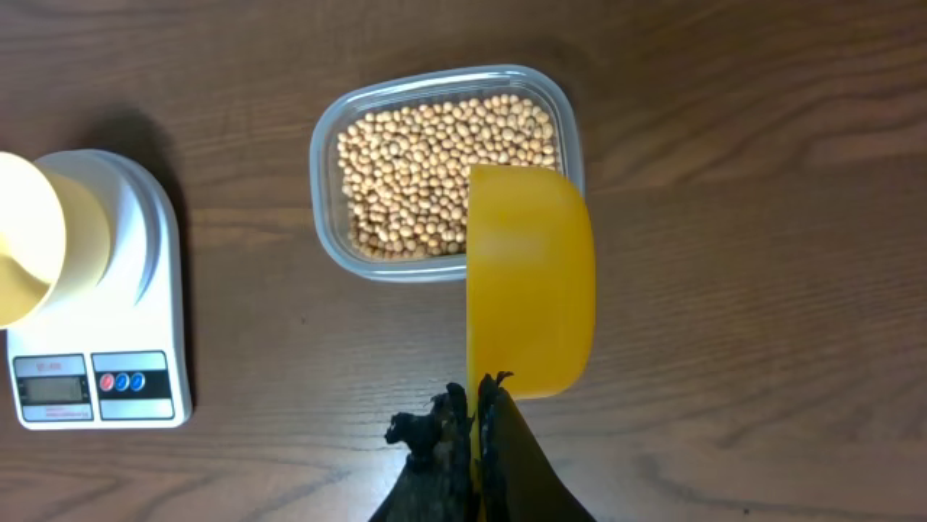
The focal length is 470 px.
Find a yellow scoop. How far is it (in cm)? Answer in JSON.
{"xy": [529, 229], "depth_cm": 11.0}
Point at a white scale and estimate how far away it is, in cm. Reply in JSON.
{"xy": [94, 353], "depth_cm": 36.6}
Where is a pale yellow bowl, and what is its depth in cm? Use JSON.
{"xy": [36, 208], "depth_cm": 34.8}
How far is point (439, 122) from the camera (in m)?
0.292
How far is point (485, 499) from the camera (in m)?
0.061
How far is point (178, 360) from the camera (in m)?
0.361
